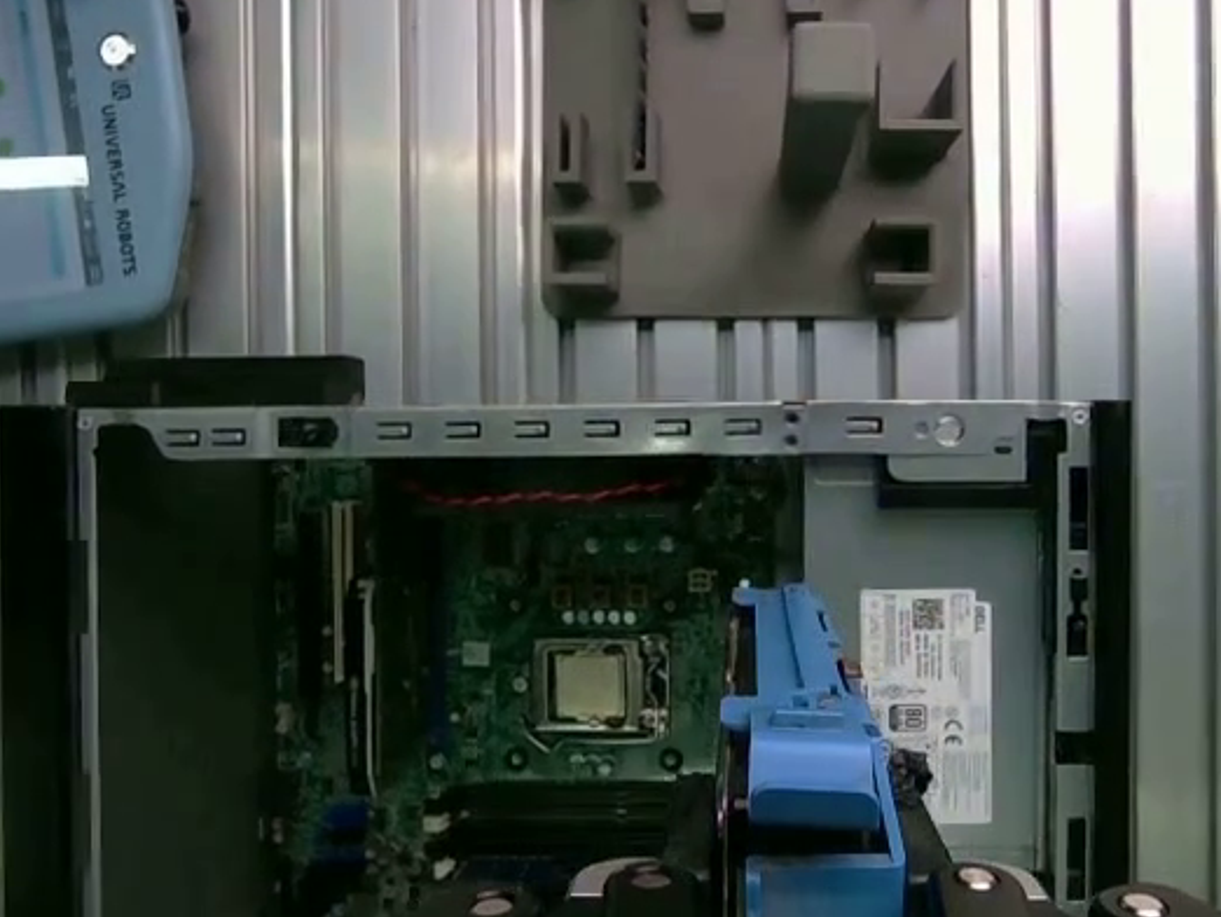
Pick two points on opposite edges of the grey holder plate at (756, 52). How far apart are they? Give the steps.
True size: about 20.0 cm
Edge pixels: (546, 97), (967, 97)
Size in pixels = 967 - 546 = 421 px
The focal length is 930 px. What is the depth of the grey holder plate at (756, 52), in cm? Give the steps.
Distance from the camera = focal length * true size / size in pixels = 930 * 20.0 / 421 = 44.2 cm
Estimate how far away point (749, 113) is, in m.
0.448
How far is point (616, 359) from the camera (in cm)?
45.8
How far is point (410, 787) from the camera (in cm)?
44.8
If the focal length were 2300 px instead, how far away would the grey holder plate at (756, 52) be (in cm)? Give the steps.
Distance from the camera = focal length * true size / size in pixels = 2300 * 20.0 / 421 = 109.3 cm
